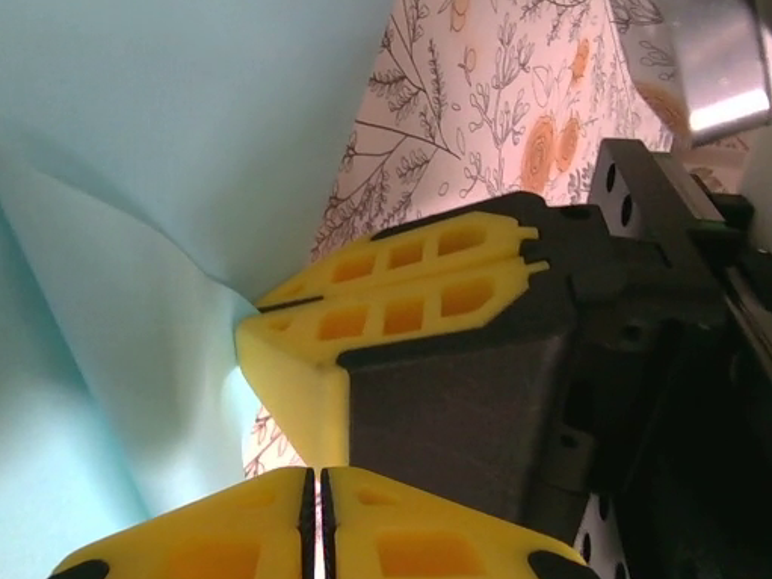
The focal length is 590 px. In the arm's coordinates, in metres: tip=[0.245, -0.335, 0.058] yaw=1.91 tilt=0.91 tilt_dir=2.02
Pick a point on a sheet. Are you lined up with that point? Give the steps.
Sheet: pixel (92, 215)
Going straight down, the gripper lands at: (150, 401)
Offset right in the image: about -0.007 m
Offset up in the image: about 0.040 m
Image right, in the arm's axes = (cos(yaw), sin(yaw)) = (cos(1.91), sin(1.91)) = (-0.333, 0.943)
Image up, in the arm's axes = (-sin(yaw), cos(yaw)) = (-0.943, -0.333)
Move = offset right * image right + offset up * image up = -0.007 * (-0.333, 0.943) + 0.040 * (-0.943, -0.333) = (-0.035, -0.020) m
Target = tip + move = (0.245, -0.335) + (-0.035, -0.020) = (0.210, -0.355) m
Distance to move = sqrt((-0.035)^2 + (-0.020)^2) = 0.040 m
Lined up (within 0.02 m)? 0.040 >= 0.02, so no
